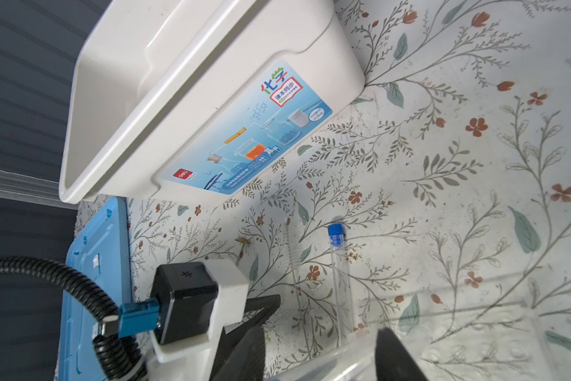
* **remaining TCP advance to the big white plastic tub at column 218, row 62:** 15 centimeters.
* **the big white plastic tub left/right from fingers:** Left 7 centimeters.
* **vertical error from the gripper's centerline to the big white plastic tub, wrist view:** Up 8 centimeters.
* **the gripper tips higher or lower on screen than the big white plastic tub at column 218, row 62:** Lower.
